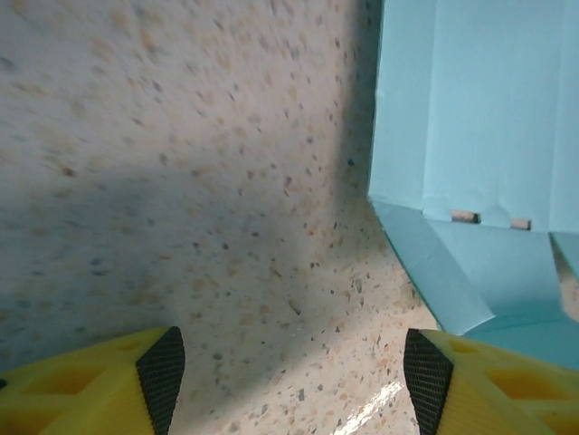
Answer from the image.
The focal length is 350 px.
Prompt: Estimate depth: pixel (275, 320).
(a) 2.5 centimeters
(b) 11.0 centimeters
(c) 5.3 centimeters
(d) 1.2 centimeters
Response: (b) 11.0 centimeters

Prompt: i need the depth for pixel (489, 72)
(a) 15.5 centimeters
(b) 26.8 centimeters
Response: (a) 15.5 centimeters

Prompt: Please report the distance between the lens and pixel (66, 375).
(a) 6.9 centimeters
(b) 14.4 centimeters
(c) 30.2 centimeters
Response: (a) 6.9 centimeters

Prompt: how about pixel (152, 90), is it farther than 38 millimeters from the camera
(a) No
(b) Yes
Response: (b) Yes

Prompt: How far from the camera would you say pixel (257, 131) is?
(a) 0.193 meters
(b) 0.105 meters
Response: (b) 0.105 meters

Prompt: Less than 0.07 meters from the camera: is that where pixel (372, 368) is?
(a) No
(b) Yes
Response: (a) No

